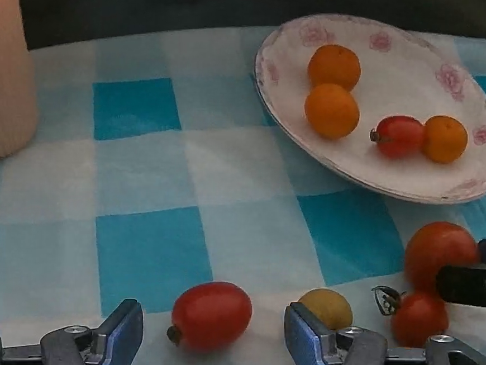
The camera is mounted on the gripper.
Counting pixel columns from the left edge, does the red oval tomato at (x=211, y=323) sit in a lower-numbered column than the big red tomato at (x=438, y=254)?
Yes
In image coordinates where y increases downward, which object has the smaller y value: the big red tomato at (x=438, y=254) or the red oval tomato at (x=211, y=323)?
The big red tomato
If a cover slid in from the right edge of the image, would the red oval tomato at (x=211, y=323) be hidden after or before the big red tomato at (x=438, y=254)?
After
